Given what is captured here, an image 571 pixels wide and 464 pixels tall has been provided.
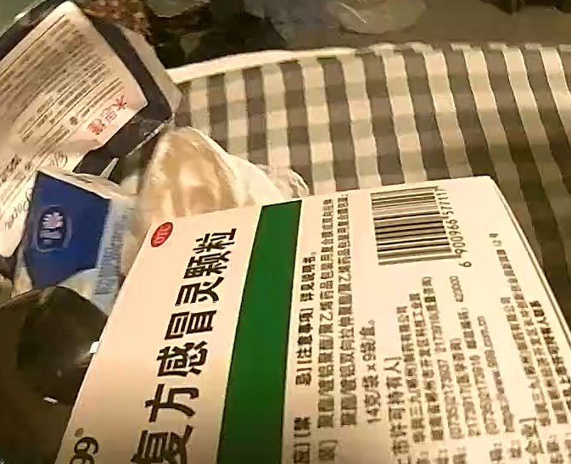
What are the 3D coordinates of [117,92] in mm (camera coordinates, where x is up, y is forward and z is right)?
(76, 261, -89)

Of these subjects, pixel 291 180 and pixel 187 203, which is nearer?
pixel 187 203

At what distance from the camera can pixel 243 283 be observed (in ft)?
0.32

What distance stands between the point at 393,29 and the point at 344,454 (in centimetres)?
143.3

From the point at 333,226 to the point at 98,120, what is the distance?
0.20 m

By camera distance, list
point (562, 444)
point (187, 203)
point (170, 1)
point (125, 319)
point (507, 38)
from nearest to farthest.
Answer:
1. point (562, 444)
2. point (125, 319)
3. point (187, 203)
4. point (507, 38)
5. point (170, 1)

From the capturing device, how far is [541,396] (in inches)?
2.43

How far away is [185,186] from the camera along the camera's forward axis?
0.21 metres

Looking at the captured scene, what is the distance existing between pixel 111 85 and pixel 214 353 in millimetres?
215

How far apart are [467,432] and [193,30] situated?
150.9 cm

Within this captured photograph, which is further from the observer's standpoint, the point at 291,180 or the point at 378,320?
the point at 291,180

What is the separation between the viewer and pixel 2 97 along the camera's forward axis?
0.23 metres

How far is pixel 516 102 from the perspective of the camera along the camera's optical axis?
0.24 metres

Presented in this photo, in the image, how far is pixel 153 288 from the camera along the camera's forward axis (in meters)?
0.10

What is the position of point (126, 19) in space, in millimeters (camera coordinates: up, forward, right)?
(650, 1437, -481)

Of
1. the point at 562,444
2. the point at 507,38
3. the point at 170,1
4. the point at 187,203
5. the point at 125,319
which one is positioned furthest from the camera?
the point at 170,1

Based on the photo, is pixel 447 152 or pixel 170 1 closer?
pixel 447 152

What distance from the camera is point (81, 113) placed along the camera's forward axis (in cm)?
25.3

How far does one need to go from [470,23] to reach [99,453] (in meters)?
1.48

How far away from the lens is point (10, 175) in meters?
0.24

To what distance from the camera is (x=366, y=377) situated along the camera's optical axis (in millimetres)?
73

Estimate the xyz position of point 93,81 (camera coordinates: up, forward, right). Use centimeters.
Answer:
(8.1, 25.2, -9.9)
